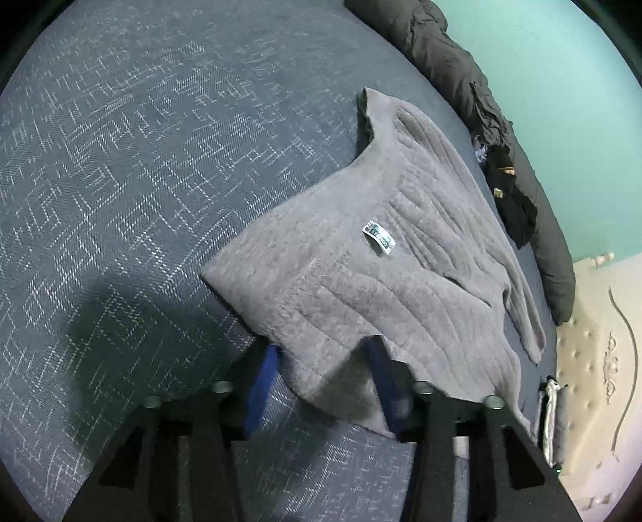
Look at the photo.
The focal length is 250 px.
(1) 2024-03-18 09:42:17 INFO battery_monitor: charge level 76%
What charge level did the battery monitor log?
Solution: The battery monitor logged a charge level of 76%.
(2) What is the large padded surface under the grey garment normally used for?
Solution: It looks like a bed, which is normally used for sleeping or resting.
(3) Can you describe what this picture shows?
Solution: A grey knit garment with a small white label lies on a dark blue-grey patterned bed surface, with two black gripper jaws in front of it, and dark bedding, a black garment, a cream tufted piece of furniture and a mint green wall in the background.
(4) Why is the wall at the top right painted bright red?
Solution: The wall at the top right isn't red; it is a pale mint green.
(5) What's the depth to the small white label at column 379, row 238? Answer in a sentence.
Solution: I'd estimate 15.8 cm.
